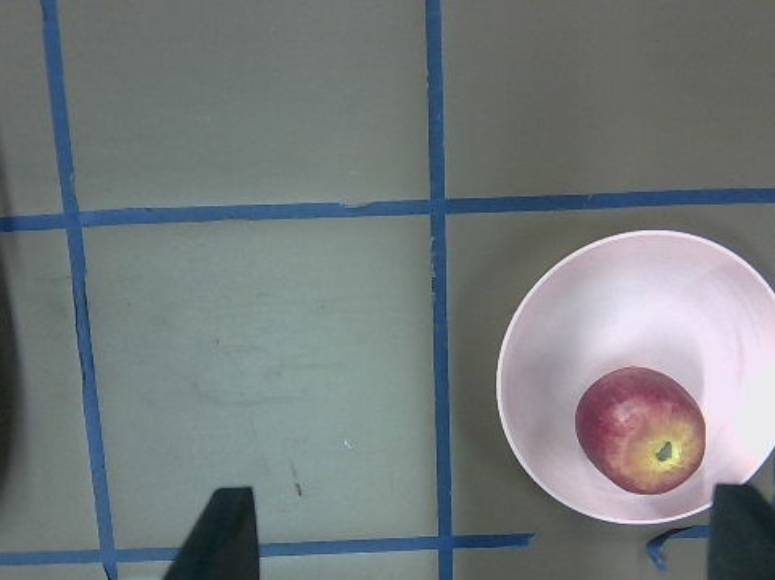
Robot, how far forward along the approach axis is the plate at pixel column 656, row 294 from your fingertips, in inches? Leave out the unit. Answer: 13.9
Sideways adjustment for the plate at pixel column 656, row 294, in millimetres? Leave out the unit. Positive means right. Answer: +134
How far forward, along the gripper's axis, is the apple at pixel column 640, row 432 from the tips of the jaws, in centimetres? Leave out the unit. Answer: 28.1
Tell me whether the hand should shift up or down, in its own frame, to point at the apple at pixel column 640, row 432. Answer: down
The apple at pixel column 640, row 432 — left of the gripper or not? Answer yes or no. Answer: no
